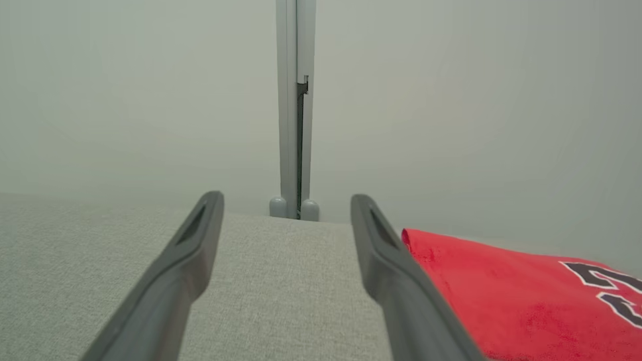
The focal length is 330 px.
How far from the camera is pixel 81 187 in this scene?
771 mm

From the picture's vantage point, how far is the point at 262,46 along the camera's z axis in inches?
22.84

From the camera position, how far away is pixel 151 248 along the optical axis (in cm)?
33.0

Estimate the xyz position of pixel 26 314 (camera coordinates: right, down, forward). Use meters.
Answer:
(-0.241, 0.110, 0.236)

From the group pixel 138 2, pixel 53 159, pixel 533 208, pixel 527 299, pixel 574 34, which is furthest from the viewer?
pixel 53 159

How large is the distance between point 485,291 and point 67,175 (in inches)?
36.43

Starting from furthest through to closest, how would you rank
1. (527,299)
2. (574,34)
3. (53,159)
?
1. (53,159)
2. (574,34)
3. (527,299)

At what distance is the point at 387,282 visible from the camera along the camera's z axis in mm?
81

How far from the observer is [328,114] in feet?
2.034

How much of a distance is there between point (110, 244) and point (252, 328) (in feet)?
0.661

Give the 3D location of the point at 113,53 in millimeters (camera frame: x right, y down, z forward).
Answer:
(-418, -257, 614)

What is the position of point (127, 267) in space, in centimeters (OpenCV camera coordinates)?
(-18.8, 8.5, 29.7)

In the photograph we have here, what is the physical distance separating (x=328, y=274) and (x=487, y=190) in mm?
458

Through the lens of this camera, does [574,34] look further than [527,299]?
Yes

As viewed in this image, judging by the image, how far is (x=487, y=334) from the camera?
22.7 centimetres

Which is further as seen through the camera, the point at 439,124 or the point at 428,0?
the point at 439,124

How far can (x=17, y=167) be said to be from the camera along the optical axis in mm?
774

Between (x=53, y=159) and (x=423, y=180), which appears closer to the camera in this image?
(x=423, y=180)

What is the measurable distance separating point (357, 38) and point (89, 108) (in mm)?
593

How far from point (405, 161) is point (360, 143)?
9.2 centimetres

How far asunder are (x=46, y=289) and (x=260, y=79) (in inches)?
18.36

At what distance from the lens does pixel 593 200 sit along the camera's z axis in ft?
2.038

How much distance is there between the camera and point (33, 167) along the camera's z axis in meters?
0.765
